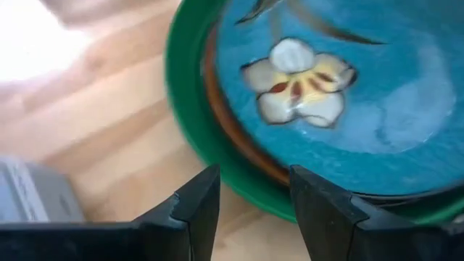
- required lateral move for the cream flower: right
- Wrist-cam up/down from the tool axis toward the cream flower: up
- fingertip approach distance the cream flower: 3 inches
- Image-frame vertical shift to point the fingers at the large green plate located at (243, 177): down
